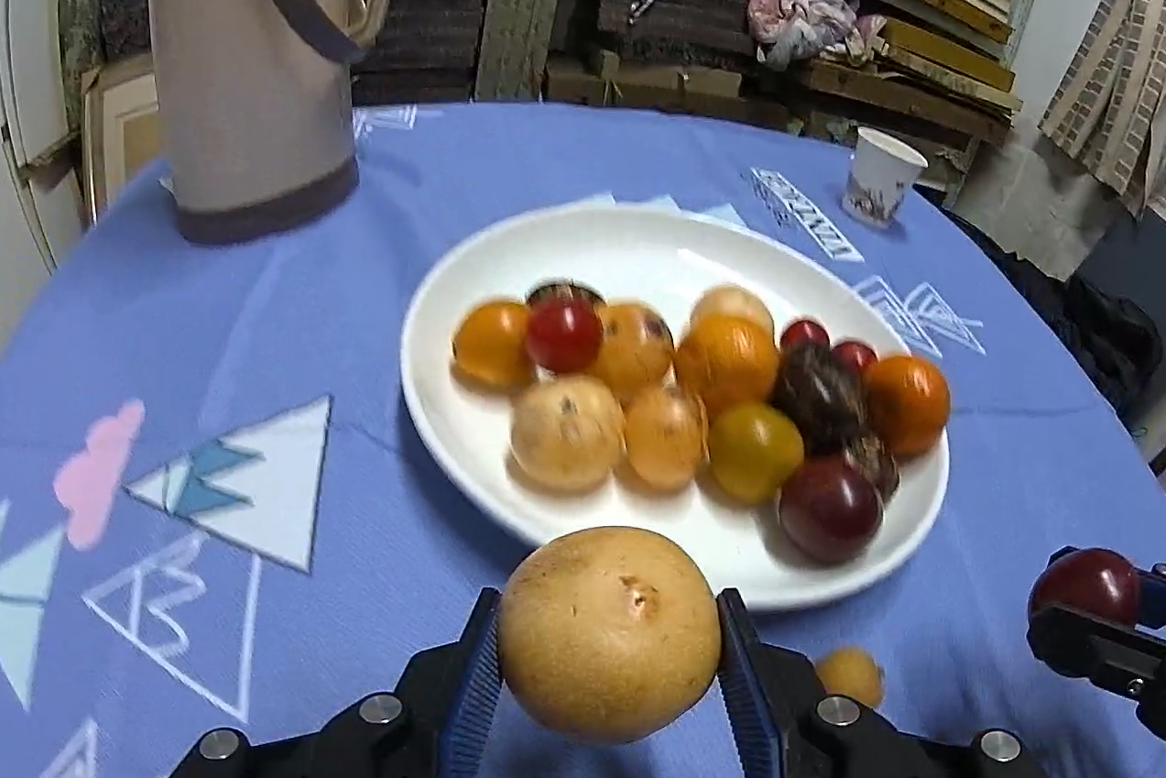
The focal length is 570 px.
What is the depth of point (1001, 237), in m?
1.349
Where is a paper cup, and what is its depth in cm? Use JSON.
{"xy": [881, 169], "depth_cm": 42.4}
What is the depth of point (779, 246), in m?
0.322
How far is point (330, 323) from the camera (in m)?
0.273
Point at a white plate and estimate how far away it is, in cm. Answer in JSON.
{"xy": [632, 251], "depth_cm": 32.1}
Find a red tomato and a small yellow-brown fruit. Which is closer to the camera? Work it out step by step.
Red tomato: at (565, 334), depth ≈ 20.8 cm
Small yellow-brown fruit: at (606, 619), depth ≈ 9.6 cm
Depths: 9.6 < 20.8
Closer: small yellow-brown fruit
